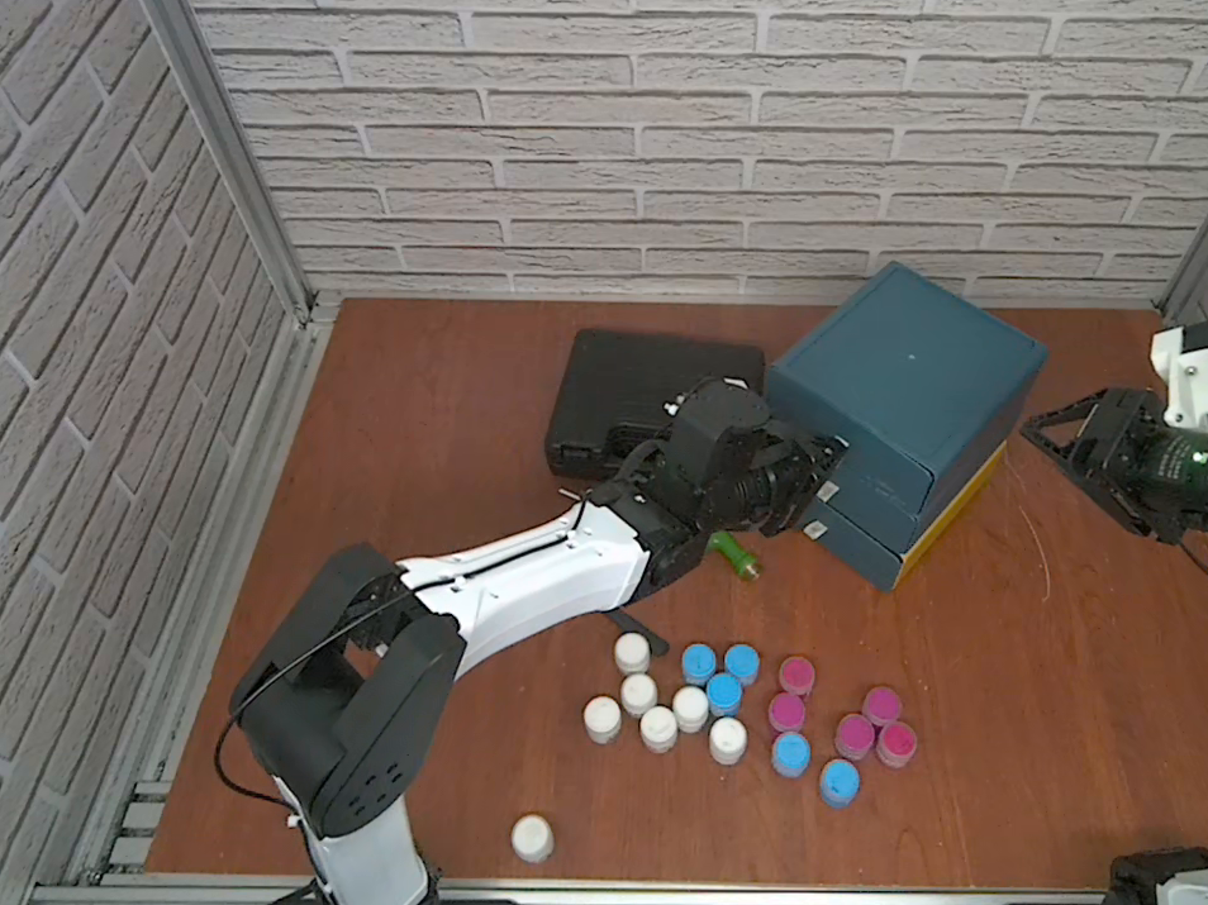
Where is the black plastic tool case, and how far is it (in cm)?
(595, 377), 108.8 cm
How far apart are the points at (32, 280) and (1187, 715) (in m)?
1.115
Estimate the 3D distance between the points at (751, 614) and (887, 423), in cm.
26.5
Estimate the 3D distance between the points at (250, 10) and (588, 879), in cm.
91.3
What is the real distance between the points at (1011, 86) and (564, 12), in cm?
49.8
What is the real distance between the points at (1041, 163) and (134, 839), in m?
1.186
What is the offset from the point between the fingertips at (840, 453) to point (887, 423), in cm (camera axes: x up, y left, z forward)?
2.9, -4.0, -1.8
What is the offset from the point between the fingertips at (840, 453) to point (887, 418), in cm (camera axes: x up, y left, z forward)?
3.3, -4.2, -0.8
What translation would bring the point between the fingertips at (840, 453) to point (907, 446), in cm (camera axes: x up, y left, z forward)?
1.0, -5.2, -4.2
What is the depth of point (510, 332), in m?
1.206
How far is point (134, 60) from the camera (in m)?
0.907
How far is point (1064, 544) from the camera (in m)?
1.005
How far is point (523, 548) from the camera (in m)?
0.569
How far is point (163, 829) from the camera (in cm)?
82.3
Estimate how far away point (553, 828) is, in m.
0.808
